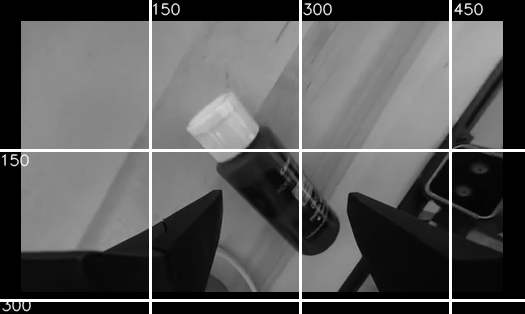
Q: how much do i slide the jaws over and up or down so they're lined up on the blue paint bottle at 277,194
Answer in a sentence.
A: Shift 5 millimetres left and 6 millimetres up.
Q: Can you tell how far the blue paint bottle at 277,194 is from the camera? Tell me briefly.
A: Roughly 103 millimetres from the viewpoint.
